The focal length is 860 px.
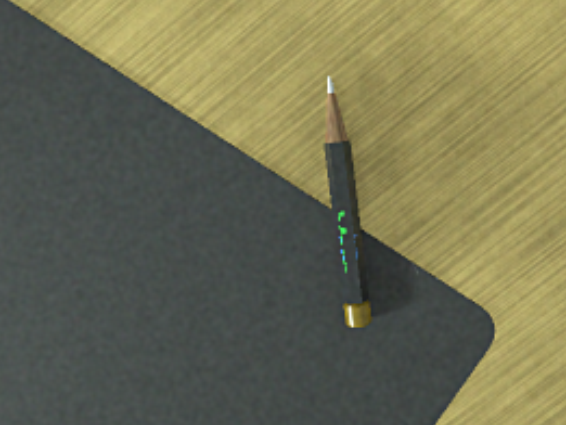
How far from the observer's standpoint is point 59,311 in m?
0.343

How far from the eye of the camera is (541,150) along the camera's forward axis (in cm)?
31.1

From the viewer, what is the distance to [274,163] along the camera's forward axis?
32.5 cm

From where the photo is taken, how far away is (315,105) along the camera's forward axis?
1.049ft

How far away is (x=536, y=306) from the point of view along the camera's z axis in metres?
0.320

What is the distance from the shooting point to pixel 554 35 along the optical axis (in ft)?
0.998

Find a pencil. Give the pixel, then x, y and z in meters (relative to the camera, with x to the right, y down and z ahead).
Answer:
(345, 215), at (0.023, 0.001, 0.314)

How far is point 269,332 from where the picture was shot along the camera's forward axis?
334 millimetres

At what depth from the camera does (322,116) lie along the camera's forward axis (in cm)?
32.0
